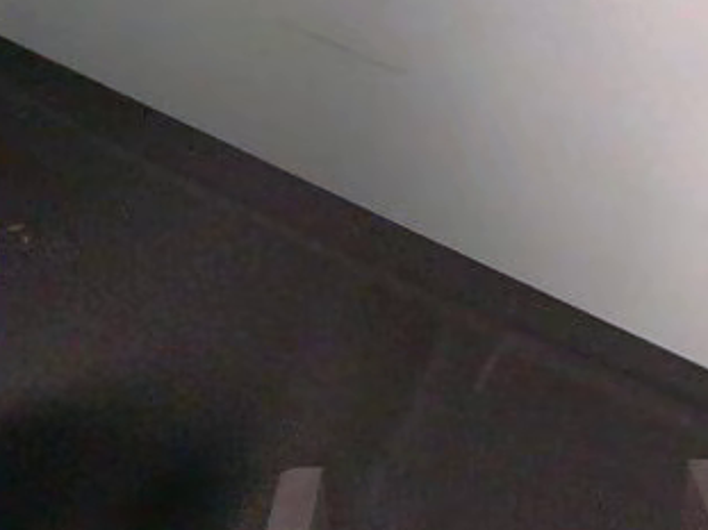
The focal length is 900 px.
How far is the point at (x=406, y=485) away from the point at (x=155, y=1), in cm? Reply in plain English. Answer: The distance of the point at (x=406, y=485) from the point at (x=155, y=1) is about 60.0 centimetres.
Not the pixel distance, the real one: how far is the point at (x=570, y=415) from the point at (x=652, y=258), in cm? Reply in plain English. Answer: distance from the point at (x=570, y=415) to the point at (x=652, y=258) is roughly 38.9 centimetres
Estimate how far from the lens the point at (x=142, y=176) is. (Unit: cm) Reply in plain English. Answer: From where the picture was taken, the point at (x=142, y=176) is about 41.1 centimetres away.
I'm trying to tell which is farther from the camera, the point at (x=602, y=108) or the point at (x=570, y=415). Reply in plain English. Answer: Of the point at (x=602, y=108) and the point at (x=570, y=415), the more distant from the viewpoint is the point at (x=602, y=108).
